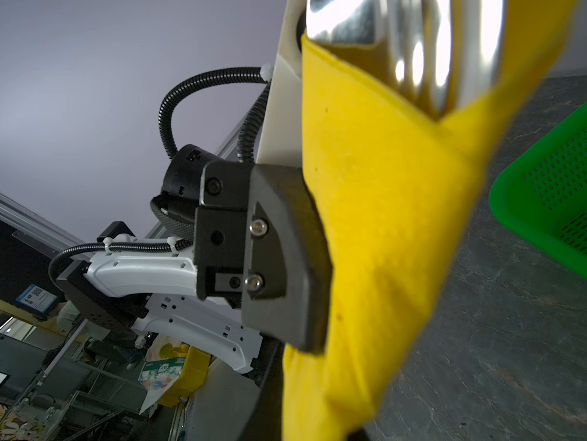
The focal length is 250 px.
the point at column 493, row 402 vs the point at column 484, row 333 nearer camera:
point at column 493, row 402
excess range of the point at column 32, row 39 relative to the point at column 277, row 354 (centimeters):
40
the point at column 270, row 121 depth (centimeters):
12
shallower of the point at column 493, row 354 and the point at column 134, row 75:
point at column 493, row 354
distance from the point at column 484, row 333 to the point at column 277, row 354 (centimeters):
37
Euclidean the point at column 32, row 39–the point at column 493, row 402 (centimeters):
93
